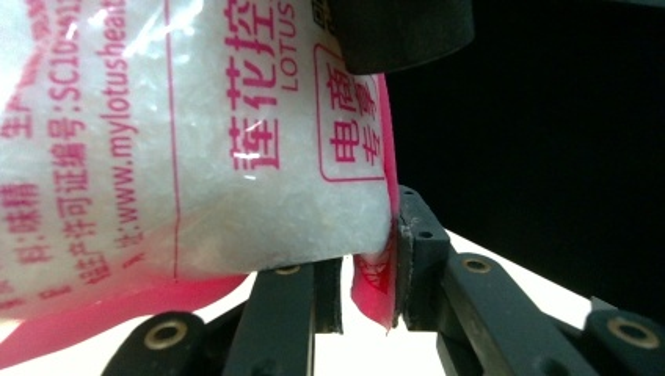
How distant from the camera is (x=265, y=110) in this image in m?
0.062

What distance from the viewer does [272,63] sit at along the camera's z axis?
0.061 metres

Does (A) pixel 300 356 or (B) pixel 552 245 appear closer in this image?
(A) pixel 300 356

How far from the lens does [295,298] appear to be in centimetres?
6.2

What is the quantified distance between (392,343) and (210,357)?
0.556ft

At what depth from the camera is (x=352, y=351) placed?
0.195 metres

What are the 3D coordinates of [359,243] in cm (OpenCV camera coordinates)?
(0.6, 1.2, 7.7)

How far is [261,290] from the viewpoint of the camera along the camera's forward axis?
0.213 ft

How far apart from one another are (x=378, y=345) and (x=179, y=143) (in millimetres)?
185

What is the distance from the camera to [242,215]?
0.211 ft

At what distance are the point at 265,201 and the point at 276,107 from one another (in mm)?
18

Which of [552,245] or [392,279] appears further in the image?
[552,245]

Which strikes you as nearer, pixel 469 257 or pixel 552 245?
pixel 469 257

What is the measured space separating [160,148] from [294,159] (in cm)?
2.3

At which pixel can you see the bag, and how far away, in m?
(195,157), 0.058 m

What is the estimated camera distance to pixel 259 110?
0.061 metres

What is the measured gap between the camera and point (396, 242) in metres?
0.083

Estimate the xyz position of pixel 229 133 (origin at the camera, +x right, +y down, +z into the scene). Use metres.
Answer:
(-0.018, -0.010, 0.060)
